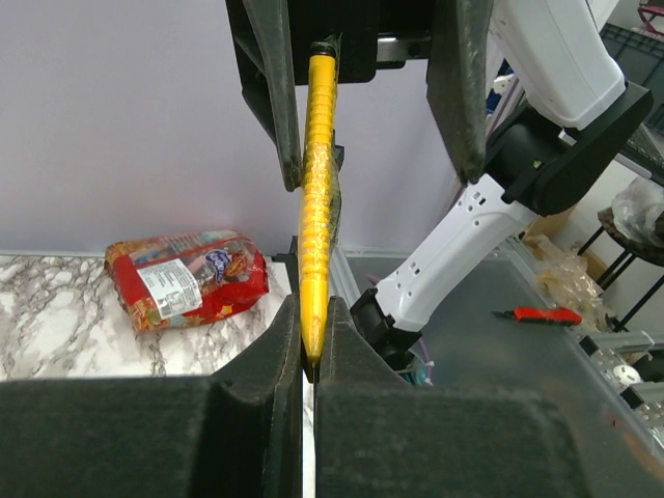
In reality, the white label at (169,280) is 6.0 centimeters wide.
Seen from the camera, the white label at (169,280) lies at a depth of 55.2 centimeters.
